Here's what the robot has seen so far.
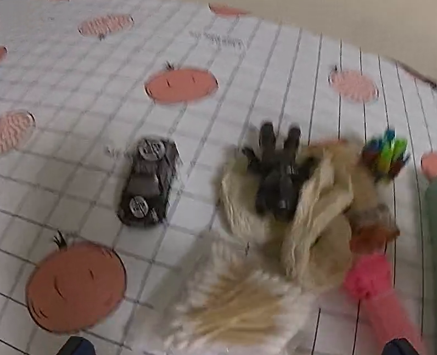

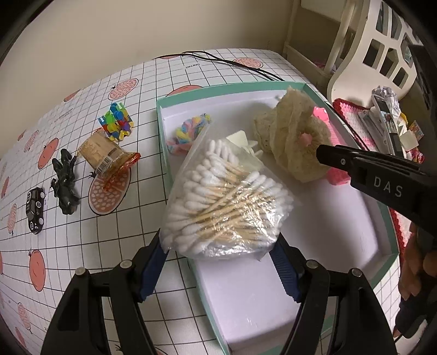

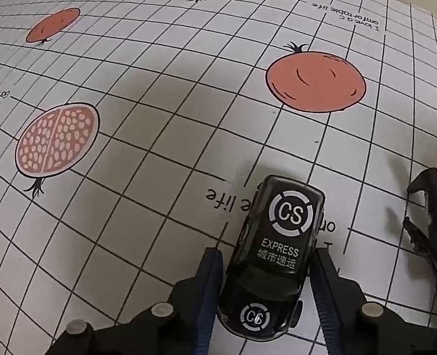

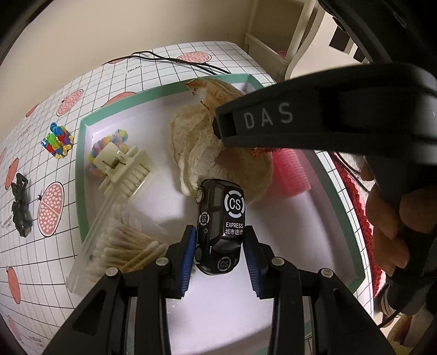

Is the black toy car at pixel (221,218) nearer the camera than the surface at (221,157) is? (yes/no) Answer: Yes
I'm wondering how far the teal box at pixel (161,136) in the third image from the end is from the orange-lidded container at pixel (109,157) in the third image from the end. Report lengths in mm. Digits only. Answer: 62
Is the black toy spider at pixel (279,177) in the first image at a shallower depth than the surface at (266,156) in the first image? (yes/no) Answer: Yes
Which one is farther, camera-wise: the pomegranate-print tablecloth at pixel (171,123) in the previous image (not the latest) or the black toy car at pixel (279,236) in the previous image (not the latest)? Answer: pomegranate-print tablecloth
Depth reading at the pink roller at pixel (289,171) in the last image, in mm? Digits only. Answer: 145
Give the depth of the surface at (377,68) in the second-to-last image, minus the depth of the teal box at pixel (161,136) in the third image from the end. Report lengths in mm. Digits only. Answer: 32
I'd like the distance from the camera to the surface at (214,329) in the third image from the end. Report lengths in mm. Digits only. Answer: 89
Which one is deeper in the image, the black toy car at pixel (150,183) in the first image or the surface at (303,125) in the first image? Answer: surface at (303,125) in the first image
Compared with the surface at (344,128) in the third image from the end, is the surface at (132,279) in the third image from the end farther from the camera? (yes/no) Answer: No
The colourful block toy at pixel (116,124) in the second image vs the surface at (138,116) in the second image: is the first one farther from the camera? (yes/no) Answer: No
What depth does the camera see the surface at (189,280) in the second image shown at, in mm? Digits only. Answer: 131
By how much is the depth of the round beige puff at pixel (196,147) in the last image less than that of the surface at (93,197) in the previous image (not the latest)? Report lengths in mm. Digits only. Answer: 31
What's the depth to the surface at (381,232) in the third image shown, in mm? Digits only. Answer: 128
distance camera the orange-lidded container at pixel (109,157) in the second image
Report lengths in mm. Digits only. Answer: 149
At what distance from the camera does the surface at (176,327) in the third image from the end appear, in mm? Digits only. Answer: 111
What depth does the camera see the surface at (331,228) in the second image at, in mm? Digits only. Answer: 147
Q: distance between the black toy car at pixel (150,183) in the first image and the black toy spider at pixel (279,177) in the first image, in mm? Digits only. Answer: 84
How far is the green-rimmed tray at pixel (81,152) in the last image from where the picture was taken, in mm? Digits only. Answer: 132
